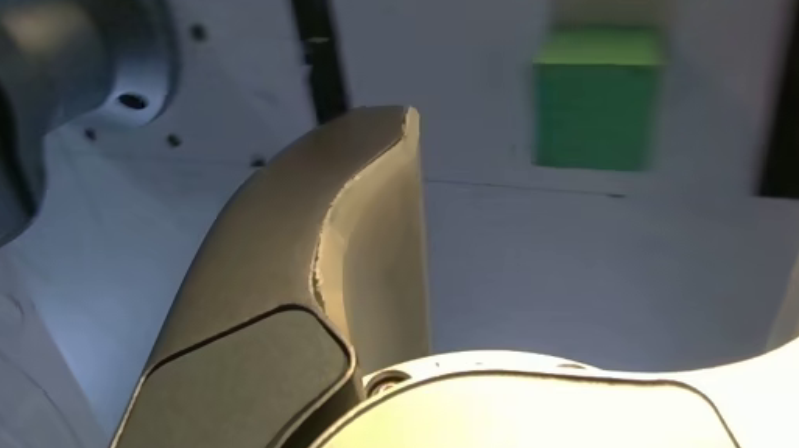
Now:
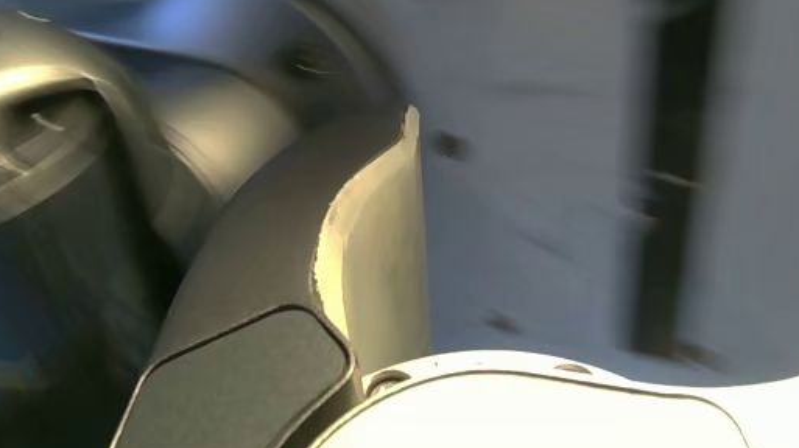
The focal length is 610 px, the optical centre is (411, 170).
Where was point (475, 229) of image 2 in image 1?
[225, 91]
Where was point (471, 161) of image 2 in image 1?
[210, 41]
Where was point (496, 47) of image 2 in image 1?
out of view
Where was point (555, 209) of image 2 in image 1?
[264, 70]
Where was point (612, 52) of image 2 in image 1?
out of view
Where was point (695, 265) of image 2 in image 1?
[348, 99]
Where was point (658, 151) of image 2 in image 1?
[300, 20]
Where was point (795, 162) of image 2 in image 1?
[375, 21]
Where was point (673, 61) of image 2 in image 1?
out of view
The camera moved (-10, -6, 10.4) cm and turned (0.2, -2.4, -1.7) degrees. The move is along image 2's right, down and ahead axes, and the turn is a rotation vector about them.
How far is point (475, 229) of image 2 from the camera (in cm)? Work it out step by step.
Match in image 1: (225, 91)
Lens distortion: small
With the camera's turn undone = (225, 91) rotated by (-0.2, 2.4, 1.7) degrees = (255, 89)
Parallax in x = 255 - 475 = -220 px
Pixels from centre = 255 - 411 = -156 px
Depth = (focal length * move right - pixels from centre * move ahead) / parallax = (610 * (-10) - (-156) * 10.4) / (-220) = (-6100 - (-1622.4)) / (-220) = -4477.6 / (-220) = 20.4 cm
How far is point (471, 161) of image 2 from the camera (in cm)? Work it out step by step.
Match in image 1: (210, 41)
Lens distortion: small
With the camera's turn undone = (210, 41) rotated by (-0.2, 2.4, 1.7) degrees = (242, 39)
Parallax in x = 242 - 471 = -229 px
Pixels from centre = 242 - 411 = -169 px
Depth = (focal length * move right - pixels from centre * move ahead) / parallax = (610 * (-10) - (-169) * 10.4) / (-229) = (-6100 - (-1757.6)) / (-229) = -4342.4 / (-229) = 19.0 cm
